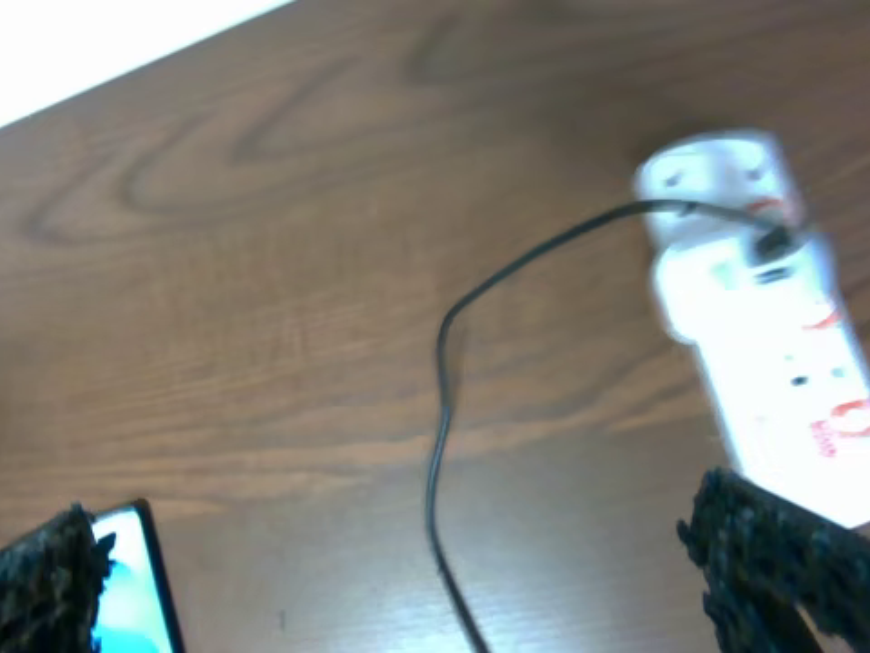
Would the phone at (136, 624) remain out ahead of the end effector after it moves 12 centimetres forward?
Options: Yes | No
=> Yes
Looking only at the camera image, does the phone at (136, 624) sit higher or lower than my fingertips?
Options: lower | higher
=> lower
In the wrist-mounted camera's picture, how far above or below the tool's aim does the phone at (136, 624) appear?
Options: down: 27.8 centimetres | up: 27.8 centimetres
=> down: 27.8 centimetres
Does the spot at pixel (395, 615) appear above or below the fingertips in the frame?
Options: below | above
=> below
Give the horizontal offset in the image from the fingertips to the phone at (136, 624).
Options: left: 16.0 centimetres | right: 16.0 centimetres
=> left: 16.0 centimetres
